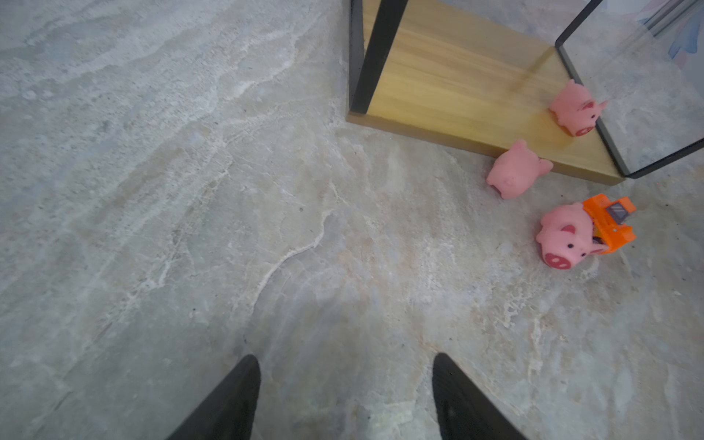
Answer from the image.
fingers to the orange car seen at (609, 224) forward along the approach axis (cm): 11.2
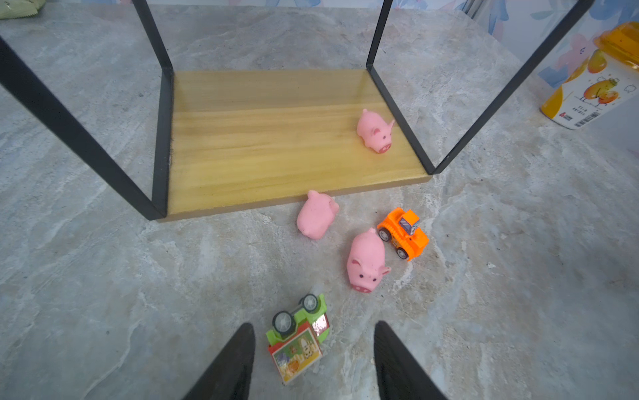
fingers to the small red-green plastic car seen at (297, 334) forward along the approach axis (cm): 3.8
